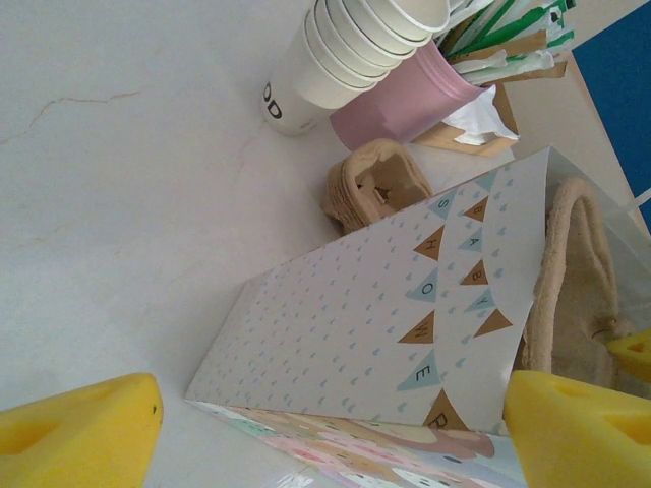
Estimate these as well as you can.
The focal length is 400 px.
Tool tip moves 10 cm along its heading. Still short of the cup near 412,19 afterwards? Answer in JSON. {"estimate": true}
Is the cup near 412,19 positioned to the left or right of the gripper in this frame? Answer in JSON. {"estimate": "right"}
